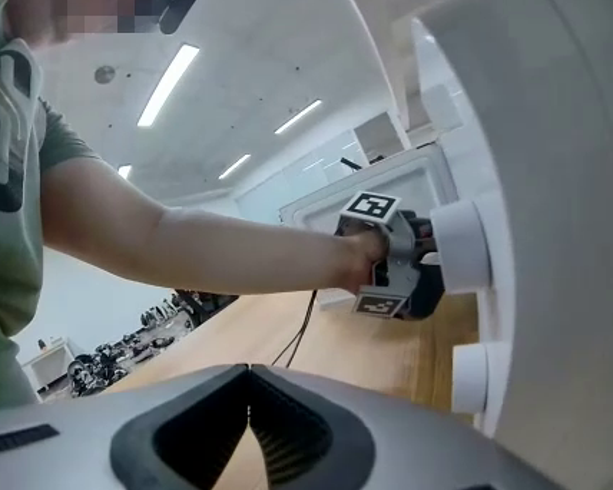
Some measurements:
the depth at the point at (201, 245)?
21.7 cm
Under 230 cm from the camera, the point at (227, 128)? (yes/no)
No
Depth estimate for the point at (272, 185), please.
602.4 cm
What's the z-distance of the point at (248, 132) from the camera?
550.3 cm
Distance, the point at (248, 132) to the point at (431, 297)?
634.0 cm
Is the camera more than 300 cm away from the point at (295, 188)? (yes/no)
Yes
